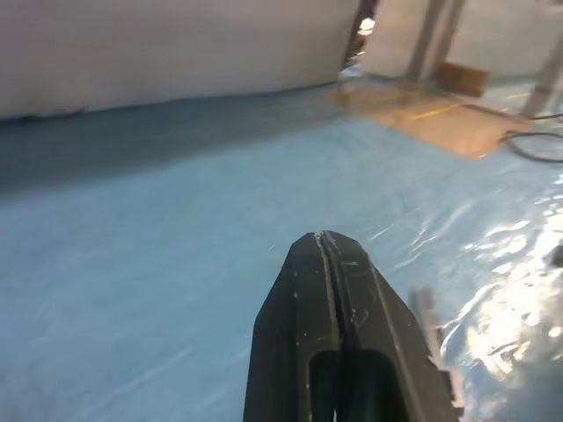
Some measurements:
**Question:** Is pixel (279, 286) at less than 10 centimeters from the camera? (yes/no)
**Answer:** yes

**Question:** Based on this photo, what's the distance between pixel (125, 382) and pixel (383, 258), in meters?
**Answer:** 0.208 meters

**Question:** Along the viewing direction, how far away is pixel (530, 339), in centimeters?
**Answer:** 23.8 centimeters

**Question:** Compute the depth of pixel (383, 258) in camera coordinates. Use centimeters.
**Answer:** 29.3 centimeters

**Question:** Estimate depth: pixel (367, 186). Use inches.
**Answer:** 15.6 inches

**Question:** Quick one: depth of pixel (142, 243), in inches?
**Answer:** 10.7 inches

